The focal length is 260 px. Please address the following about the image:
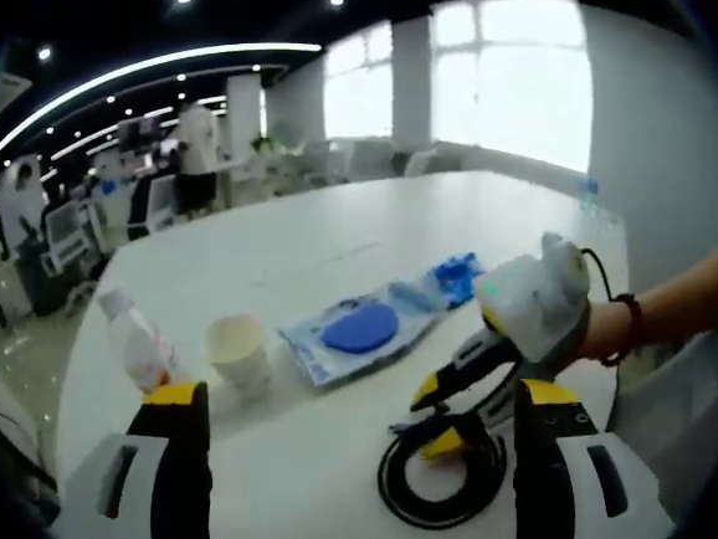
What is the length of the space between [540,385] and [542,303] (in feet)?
0.204

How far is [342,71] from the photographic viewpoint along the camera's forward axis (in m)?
3.323

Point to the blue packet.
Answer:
(359, 332)

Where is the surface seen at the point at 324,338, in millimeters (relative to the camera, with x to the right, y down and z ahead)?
(-45, 90, 335)

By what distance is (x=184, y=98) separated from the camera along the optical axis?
13.009ft

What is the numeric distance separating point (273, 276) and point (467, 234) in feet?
1.627

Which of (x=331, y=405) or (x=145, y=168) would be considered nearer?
(x=331, y=405)

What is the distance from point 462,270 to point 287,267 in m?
0.338

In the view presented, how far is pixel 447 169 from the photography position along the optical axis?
2.572 meters

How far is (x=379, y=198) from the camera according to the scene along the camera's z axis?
97.3cm

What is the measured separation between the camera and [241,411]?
240mm

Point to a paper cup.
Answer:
(237, 350)

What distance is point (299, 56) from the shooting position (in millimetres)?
3804

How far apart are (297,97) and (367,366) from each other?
18.940 feet

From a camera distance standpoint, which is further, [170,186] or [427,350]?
[170,186]

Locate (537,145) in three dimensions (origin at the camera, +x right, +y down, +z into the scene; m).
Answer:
(1.550, -1.083, 1.726)

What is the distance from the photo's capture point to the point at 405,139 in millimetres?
2887

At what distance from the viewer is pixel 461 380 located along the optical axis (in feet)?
0.699

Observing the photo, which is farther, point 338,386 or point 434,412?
point 338,386
